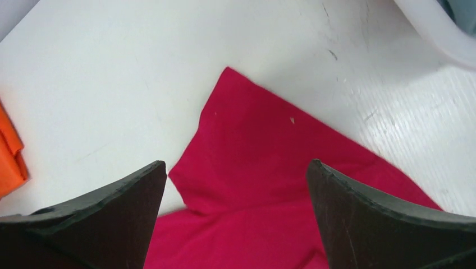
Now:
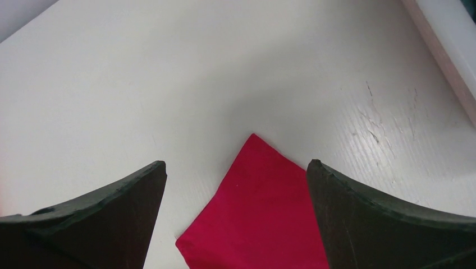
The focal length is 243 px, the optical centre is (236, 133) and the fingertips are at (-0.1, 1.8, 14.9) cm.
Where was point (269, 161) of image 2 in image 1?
[243, 89]
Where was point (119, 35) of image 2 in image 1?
out of view
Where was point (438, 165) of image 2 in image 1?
[391, 74]
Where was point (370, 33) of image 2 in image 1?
out of view
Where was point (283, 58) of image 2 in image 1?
out of view
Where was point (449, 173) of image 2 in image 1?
[403, 79]
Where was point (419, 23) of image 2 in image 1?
out of view
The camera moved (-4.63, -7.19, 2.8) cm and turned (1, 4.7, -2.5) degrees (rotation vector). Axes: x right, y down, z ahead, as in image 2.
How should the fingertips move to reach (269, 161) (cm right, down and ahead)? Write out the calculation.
In image 1: (243, 89)
Lens distortion: small
Corrected for the turn = (243, 89) rotated by (-1, -4.7, 2.5) degrees = (225, 93)
Shift in y = 93 - 161 = -68 px
Pixels from centre = 93 - 133 = -40 px
Depth = (focal length · move down - pixels from centre · move ahead) / shift = (243 · (-7.19) - (-40) · 2.8) / (-68) = (-1747.17 - (-112)) / (-68) = -1635.17 / (-68) = 24.0 cm
Right of the camera = (x - centre x) · depth / focal length = (269 - 236) · 24.0 / 243 = 3.3 cm
Down from the camera = (y - centre y) · depth / focal length = (161 - 133) · 24.0 / 243 = 2.8 cm
Offset = (right, down, depth) - fingertips = (3.3, 2.8, 24.0) - (-0.1, 1.8, 14.9) = (3.4, 1.0, 9.1) cm
Is that point where the fingertips would close? no
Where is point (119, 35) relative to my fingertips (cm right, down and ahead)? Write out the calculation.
In image 1: out of view, so can't triangulate
Depth ≈ 29.1 cm
Right of the camera = (x - centre x) · depth / focal length = (119 - 236) · 29.1 / 243 = -14.0 cm
Down from the camera = (y - centre y) · depth / focal length = (35 - 133) · 29.1 / 243 = -11.7 cm
Offset = (right, down, depth) - fingertips = (-14.0, -11.7, 29.1) - (-0.1, 1.8, 14.9) = (-13.9, -13.5, 14.2) cm
Is that point where the fingertips would close? no
